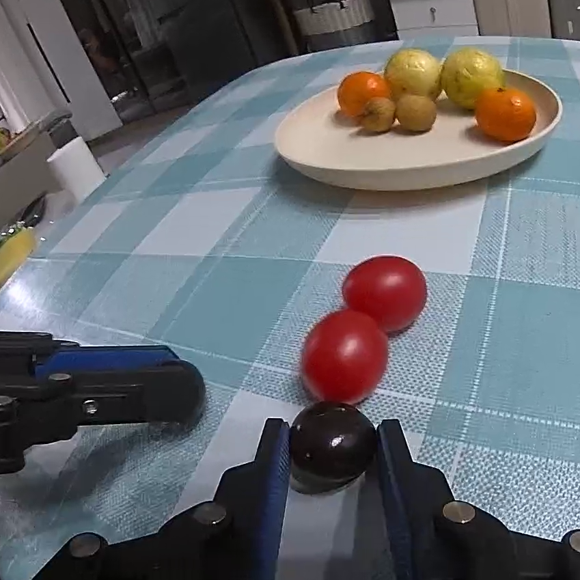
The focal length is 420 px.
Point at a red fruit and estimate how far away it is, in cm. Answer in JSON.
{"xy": [343, 360], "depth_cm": 12.9}
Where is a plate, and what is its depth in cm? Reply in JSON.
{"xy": [317, 138], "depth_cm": 29.5}
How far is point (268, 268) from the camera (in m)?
0.214
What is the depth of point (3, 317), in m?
0.293
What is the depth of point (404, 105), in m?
0.250
